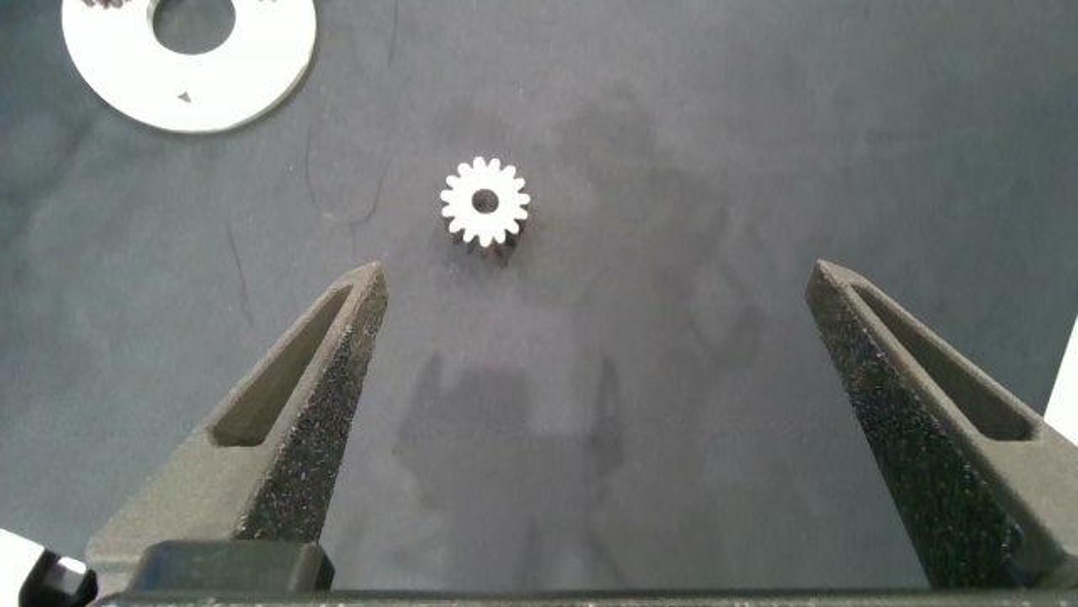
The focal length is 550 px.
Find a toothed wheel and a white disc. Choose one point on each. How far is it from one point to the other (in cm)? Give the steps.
Toothed wheel: pixel (484, 211), depth ~ 32.2 cm
White disc: pixel (189, 93), depth ~ 31.5 cm
Difference in the image plane ~ 18.4 cm
Depth difference = 32.2 - 31.5 = 0.7 cm
Total distance = sqrt(difference in the image plane**2 + depth difference**2) = sqrt(18.4**2 + 0.7**2) = 18.4 cm
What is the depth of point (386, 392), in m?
0.32
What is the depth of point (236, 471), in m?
0.07
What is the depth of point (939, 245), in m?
0.36
